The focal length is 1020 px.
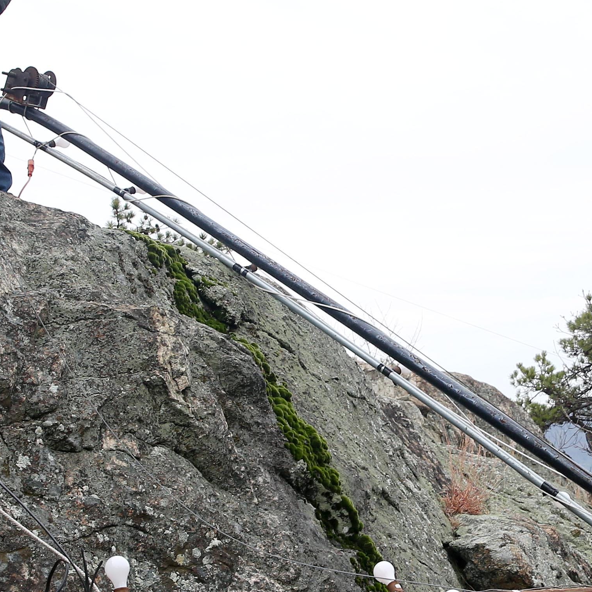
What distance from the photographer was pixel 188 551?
14.3 feet

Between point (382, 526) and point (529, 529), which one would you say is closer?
point (382, 526)

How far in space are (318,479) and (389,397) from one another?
10.6ft

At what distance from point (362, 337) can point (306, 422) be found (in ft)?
1.87

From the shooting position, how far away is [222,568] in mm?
4377

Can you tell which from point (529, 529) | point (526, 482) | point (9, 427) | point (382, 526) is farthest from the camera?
point (526, 482)

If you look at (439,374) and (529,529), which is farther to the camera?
(529,529)

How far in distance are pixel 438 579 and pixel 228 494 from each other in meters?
1.66

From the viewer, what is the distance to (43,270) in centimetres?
507

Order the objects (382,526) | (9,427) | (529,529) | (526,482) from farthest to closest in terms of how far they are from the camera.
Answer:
(526,482) > (529,529) > (382,526) > (9,427)

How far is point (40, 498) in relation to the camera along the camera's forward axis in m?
4.26

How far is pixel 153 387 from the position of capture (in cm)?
479

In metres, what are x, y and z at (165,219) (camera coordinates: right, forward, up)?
(-0.73, 5.88, 0.42)

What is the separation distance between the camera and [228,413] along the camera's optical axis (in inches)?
201

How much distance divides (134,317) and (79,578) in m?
1.51

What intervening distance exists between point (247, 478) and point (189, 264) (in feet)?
6.08

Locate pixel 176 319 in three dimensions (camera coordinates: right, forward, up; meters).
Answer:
(-0.60, 5.24, -0.12)

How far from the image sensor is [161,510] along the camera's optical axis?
442 cm

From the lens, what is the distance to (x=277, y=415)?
17.4ft

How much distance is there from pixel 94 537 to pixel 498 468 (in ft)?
17.2

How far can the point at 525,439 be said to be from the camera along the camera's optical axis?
18.6 ft

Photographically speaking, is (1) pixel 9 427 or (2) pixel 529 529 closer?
(1) pixel 9 427

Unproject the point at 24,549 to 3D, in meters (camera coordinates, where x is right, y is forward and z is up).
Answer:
(-1.06, 4.03, -1.00)
